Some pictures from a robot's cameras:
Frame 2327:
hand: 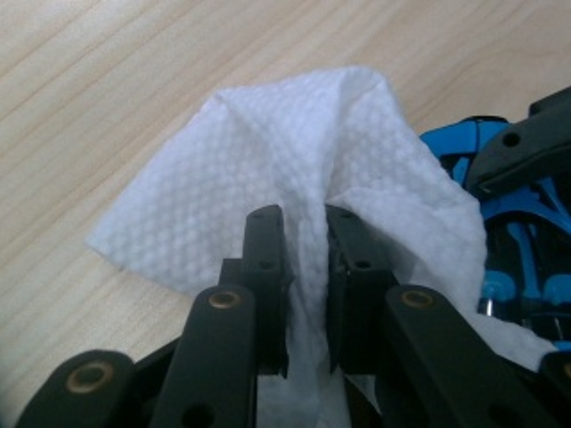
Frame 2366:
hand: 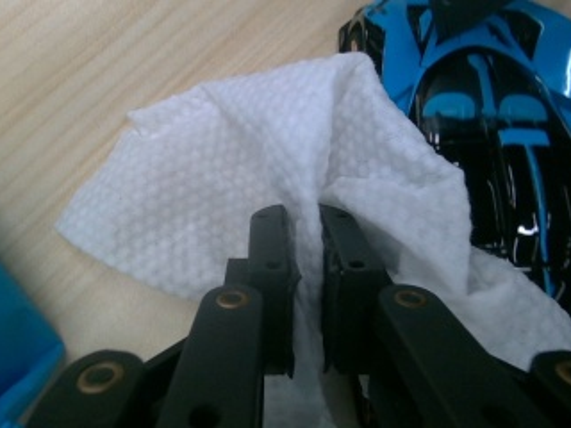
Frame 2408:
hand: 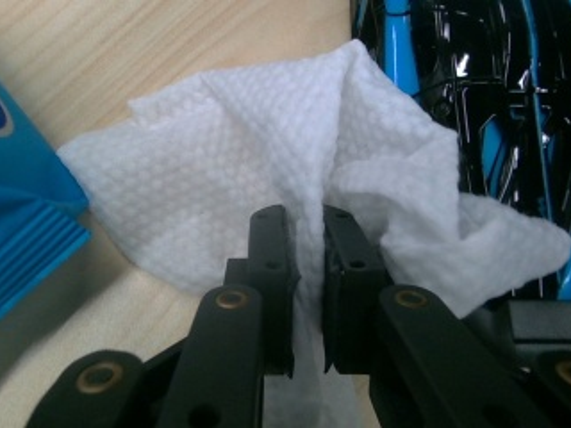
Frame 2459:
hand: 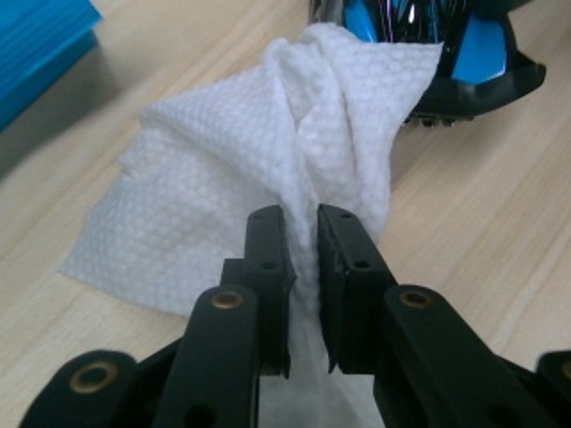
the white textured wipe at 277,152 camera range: 88 mm.
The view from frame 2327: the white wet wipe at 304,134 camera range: 88 mm.
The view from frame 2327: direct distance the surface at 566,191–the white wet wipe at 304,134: 70 mm.
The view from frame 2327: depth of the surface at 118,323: 107 mm.
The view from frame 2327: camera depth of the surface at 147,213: 94 mm.
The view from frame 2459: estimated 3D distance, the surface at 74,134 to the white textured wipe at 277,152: 86 mm.
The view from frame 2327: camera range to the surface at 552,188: 103 mm.
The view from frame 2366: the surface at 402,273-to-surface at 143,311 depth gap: 25 mm.
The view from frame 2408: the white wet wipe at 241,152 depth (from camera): 97 mm.
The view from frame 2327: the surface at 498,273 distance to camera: 100 mm.
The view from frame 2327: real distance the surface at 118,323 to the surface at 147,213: 36 mm.
